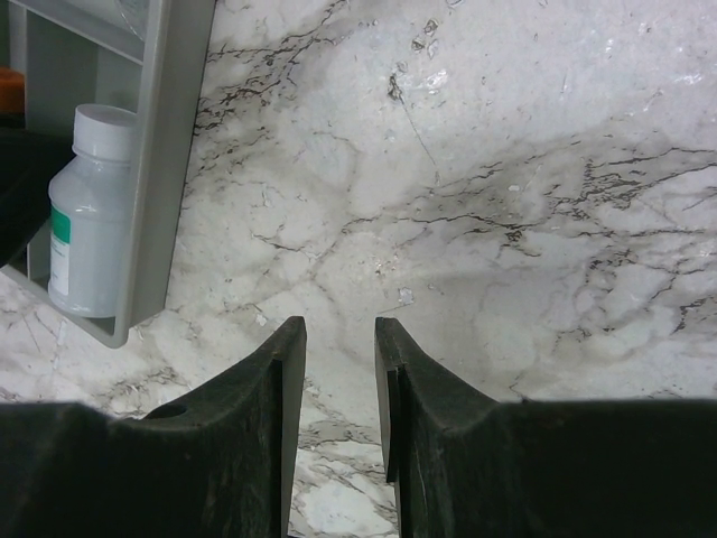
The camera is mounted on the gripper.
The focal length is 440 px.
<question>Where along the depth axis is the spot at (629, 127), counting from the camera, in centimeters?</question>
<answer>Maybe 14.1 centimeters.</answer>
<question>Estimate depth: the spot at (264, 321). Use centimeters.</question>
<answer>Roughly 23.0 centimeters from the viewpoint.</answer>
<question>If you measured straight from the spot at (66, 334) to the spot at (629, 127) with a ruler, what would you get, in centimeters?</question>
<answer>Estimated: 35.3 centimeters.</answer>
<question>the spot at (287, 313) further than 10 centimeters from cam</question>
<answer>yes</answer>
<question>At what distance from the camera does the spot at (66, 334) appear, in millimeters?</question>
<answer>Looks like 311 millimeters.</answer>
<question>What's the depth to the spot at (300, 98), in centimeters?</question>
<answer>That's 18.3 centimeters.</answer>
